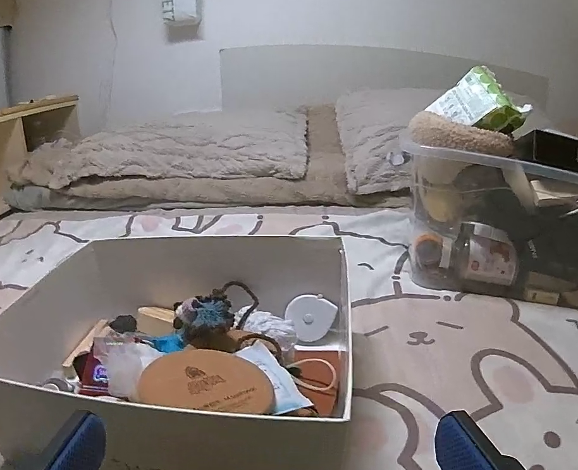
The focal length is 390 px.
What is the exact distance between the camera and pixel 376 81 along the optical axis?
46.94 inches

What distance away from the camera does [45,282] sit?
349mm

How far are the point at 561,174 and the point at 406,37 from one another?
0.941 meters

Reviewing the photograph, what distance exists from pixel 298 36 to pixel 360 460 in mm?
1225

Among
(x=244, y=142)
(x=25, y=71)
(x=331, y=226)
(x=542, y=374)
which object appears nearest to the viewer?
(x=542, y=374)

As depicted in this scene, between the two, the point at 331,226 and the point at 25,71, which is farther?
the point at 25,71

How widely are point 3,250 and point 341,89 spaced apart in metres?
1.063

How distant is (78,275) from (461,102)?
21.57 inches

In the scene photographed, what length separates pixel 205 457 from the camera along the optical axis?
7.48 inches

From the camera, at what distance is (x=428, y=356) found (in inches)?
15.40

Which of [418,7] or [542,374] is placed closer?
[542,374]

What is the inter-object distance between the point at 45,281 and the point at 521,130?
2.025ft

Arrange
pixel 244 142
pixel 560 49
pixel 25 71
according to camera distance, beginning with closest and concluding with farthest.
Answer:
1. pixel 244 142
2. pixel 560 49
3. pixel 25 71

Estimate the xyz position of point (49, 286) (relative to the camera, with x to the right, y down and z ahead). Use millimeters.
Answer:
(-252, 45, 354)

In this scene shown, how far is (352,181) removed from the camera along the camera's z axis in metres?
0.880

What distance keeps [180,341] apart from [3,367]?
180 millimetres

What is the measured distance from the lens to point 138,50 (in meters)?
1.194

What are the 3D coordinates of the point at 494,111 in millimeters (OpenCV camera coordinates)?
(269, -172, 447)

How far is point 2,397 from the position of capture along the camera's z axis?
0.653 feet

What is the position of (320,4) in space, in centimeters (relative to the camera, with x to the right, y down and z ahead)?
(10.9, -76.2, 111.8)

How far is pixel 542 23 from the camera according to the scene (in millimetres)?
1050

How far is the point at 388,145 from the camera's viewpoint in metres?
0.901

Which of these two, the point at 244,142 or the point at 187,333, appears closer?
the point at 187,333
